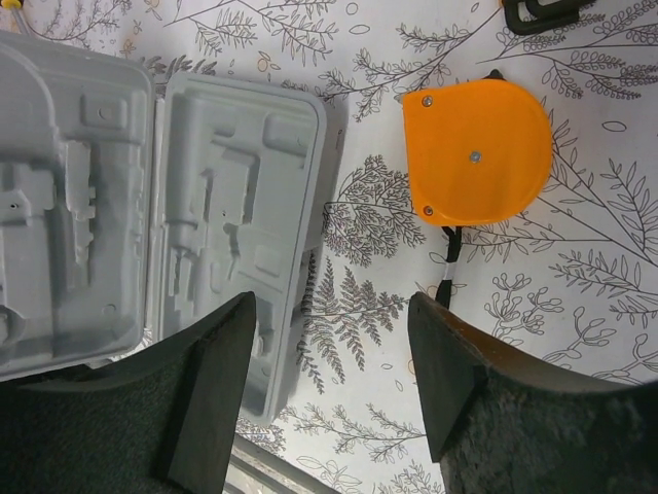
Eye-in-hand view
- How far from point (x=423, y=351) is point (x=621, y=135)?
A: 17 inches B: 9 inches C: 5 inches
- C
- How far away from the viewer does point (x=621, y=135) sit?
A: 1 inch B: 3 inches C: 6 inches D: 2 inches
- C
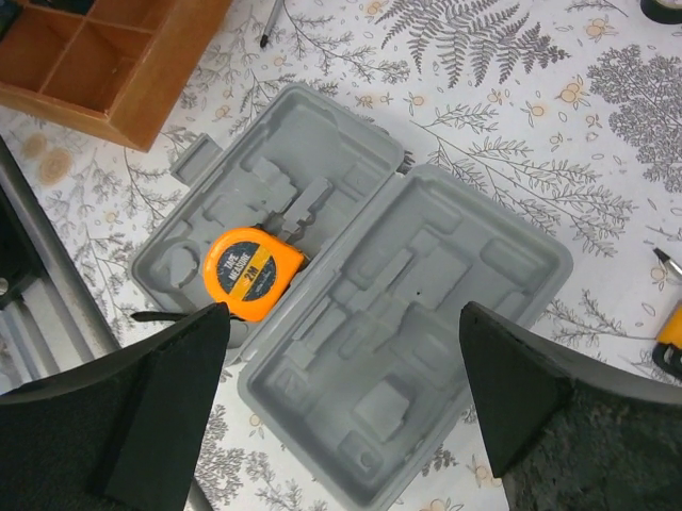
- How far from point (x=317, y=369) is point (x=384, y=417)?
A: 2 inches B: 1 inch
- A
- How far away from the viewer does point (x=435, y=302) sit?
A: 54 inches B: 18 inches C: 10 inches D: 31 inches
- C
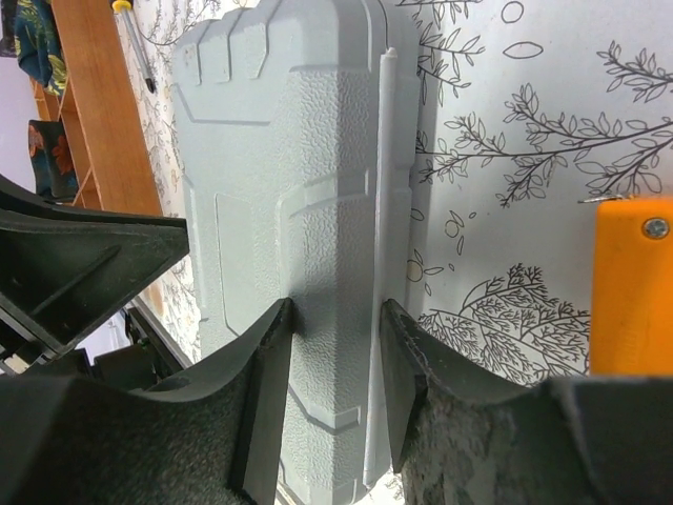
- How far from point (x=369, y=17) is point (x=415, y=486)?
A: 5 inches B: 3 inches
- A
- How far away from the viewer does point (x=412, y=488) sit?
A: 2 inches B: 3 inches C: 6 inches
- B
